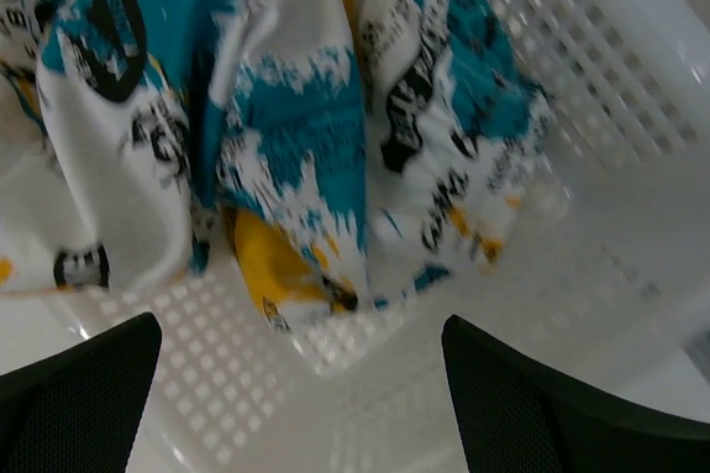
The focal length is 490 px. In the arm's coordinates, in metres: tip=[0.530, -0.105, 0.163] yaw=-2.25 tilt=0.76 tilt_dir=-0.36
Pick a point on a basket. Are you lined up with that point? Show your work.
Basket: pixel (315, 430)
Going straight down, the gripper lands at: (342, 286)
Error right in the picture ~ -0.026 m
Error up in the picture ~ -0.093 m
Picture right, in the arm's axes = (cos(yaw), sin(yaw)) = (cos(-2.25), sin(-2.25)) = (-0.628, -0.778)
Picture up, in the arm's axes = (-sin(yaw), cos(yaw)) = (0.778, -0.628)
Move = error right * picture right + error up * picture up = -0.026 * (-0.628, -0.778) + (-0.093) * (0.778, -0.628) = (-0.056, 0.079) m
Goal = tip + move = (0.530, -0.105) + (-0.056, 0.079) = (0.474, -0.026) m
Distance to move = sqrt((-0.056)**2 + 0.079**2) = 0.097 m
Lined up (within 0.02 m)? 0.097 >= 0.02, so no
